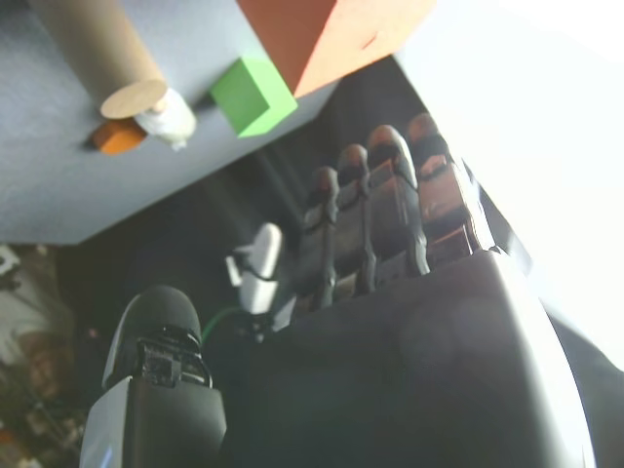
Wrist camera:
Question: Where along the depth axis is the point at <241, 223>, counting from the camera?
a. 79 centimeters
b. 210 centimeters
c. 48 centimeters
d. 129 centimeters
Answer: a

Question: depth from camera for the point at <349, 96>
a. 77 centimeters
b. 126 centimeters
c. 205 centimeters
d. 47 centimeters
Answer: a

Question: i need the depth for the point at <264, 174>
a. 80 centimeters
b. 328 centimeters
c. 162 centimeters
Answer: a

